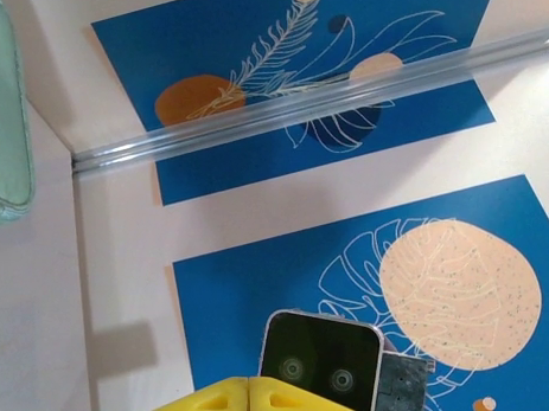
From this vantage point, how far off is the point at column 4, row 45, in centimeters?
Around 42.2 centimeters

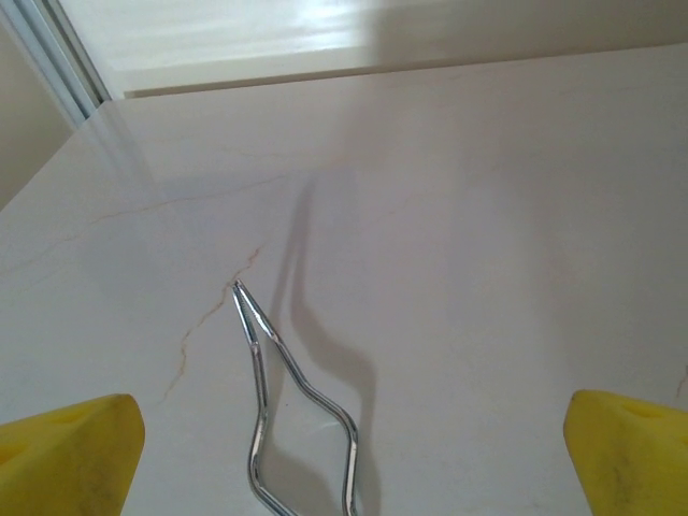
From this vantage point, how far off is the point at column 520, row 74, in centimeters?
Around 35.9 centimeters

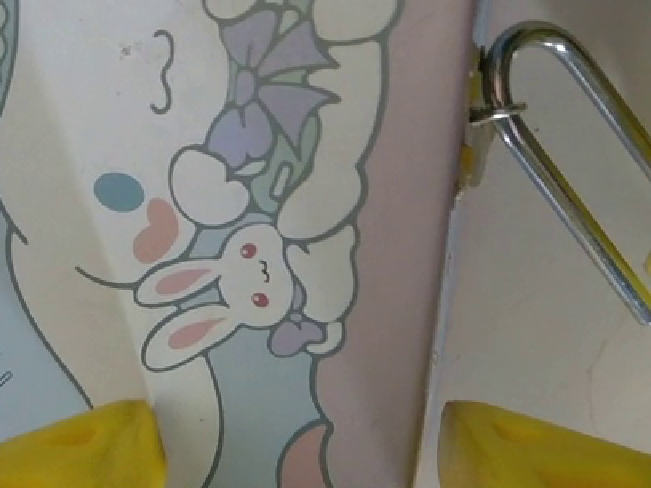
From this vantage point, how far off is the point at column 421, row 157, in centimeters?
Around 7.3 centimeters

